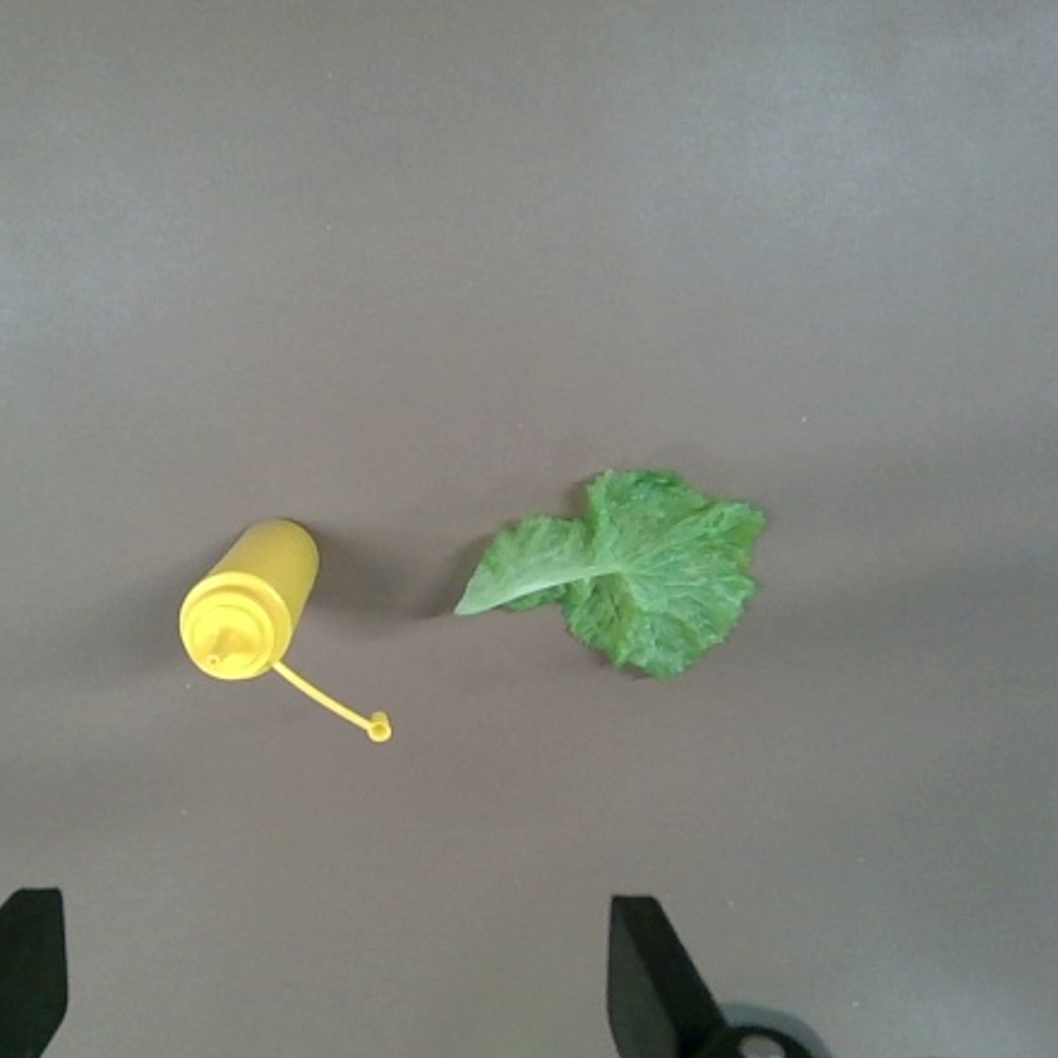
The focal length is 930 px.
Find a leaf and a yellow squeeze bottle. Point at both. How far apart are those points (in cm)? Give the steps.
Leaf: at (648, 581), depth ≈ 51.1 cm
Yellow squeeze bottle: at (243, 610), depth ≈ 38.0 cm
Gap across the image ≈ 20.0 cm
Depth gap = 51.1 - 38.0 = 13.1 cm
Distance = √(gap across the image² + depth gap²) = √(20.0² + 13.1²) = 23.9 cm
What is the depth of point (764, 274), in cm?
49.2
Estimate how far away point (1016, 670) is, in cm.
55.1
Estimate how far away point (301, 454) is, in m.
0.514
